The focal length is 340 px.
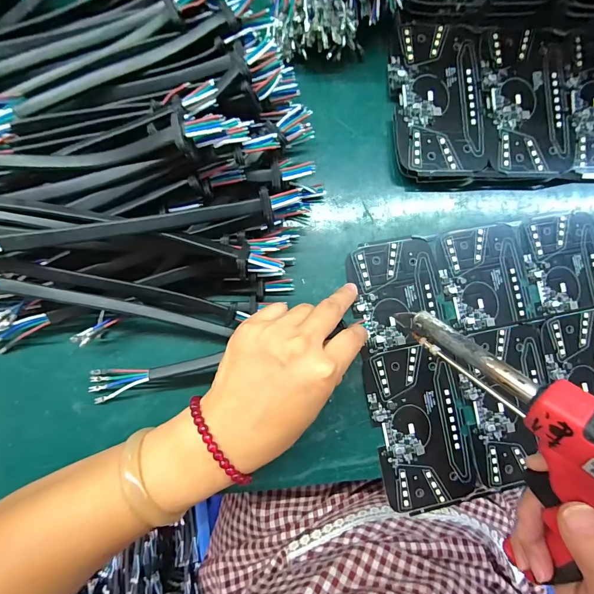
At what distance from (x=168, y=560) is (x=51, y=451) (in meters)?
0.68

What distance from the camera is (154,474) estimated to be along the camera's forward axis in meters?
0.20

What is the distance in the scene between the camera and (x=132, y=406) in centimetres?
26.0

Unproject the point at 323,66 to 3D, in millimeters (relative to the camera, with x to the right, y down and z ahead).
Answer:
(25, -197, 304)

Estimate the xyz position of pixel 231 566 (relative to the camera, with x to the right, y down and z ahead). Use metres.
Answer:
(-0.068, 0.290, 0.352)

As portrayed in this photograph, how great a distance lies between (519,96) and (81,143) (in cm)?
33.8

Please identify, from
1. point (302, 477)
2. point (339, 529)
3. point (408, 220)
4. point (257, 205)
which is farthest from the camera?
point (339, 529)

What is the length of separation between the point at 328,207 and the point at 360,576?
304 mm

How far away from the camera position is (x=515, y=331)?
0.900 feet

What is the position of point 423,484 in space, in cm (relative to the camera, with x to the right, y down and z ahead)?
(10.5, 15.3, 25.9)

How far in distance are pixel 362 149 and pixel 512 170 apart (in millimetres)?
129

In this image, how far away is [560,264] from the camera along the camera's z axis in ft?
0.94

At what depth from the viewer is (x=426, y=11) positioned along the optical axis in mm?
300

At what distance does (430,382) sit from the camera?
0.880 feet

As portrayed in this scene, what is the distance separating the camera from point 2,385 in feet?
0.85

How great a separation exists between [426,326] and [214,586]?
36.7 cm

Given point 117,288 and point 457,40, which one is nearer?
point 117,288

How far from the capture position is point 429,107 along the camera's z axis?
28.3cm

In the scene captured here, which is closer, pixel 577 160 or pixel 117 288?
pixel 117 288

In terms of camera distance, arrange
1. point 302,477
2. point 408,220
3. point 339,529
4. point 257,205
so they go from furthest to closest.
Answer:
point 339,529
point 408,220
point 302,477
point 257,205

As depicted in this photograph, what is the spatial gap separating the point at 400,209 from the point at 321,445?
0.21 m

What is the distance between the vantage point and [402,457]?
10.26 inches

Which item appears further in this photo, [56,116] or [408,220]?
[408,220]
